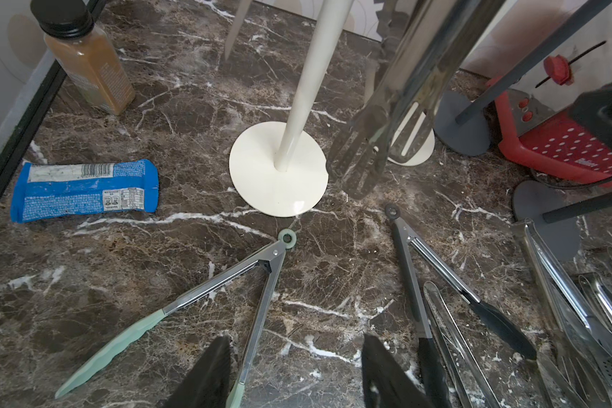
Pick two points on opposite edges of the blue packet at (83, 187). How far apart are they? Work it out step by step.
Physical size ≈ 5.3 cm
Endpoints: (83, 164), (85, 214)
Apparent size = √((85 - 83)² + (214 - 164)²) = 50 px
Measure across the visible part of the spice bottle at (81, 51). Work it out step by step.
Physical size ≈ 5.4 cm
Endpoints: (61, 66), (106, 35)
Apparent size = √((106 - 61)² + (66 - 35)²) = 55 px
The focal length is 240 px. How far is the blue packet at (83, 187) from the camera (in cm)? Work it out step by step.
Depth = focal length × physical size / apparent size = 240 × 5.3 / 50 = 25.4 cm
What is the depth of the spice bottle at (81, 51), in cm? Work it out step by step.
Depth = focal length × physical size / apparent size = 240 × 5.4 / 55 = 23.6 cm
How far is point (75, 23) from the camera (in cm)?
22.0
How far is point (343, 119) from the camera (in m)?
0.40
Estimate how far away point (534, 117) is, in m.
0.40
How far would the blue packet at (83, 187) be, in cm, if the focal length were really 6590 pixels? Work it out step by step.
Depth = focal length × physical size / apparent size = 6590 × 5.3 / 50 = 698.5 cm
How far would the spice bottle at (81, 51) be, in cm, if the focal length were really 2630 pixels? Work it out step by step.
Depth = focal length × physical size / apparent size = 2630 × 5.4 / 55 = 258.2 cm
